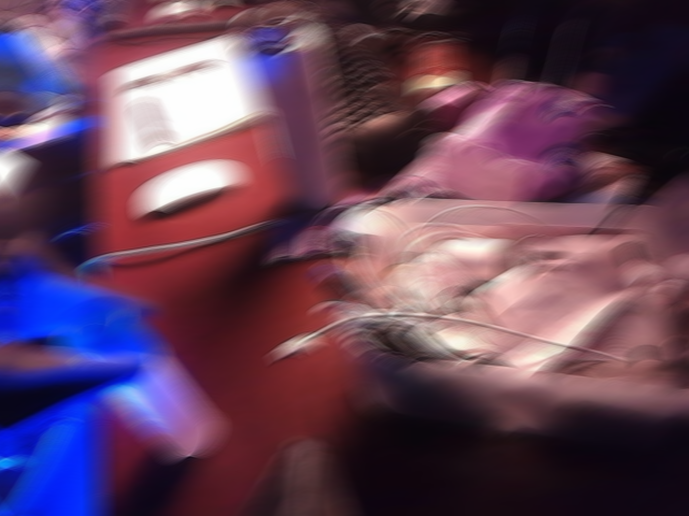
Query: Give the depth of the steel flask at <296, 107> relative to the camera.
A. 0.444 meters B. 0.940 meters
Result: A
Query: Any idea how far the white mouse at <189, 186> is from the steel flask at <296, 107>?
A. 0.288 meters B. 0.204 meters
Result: B
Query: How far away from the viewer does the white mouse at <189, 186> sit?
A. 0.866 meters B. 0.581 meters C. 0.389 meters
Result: B
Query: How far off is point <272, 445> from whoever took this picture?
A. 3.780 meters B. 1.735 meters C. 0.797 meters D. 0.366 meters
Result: D
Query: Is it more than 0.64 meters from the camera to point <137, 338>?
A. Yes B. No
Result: B
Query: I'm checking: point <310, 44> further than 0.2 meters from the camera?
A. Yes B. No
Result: A
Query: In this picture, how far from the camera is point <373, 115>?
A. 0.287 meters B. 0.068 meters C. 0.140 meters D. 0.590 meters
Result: D
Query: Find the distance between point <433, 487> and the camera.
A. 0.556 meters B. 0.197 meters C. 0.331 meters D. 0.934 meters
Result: C
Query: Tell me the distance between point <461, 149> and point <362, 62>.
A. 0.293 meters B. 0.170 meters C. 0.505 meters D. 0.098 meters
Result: A
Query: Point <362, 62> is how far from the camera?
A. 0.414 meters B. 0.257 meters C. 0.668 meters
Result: C
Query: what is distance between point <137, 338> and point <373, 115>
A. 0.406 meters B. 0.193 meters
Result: A
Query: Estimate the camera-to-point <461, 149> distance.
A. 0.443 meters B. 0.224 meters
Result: A
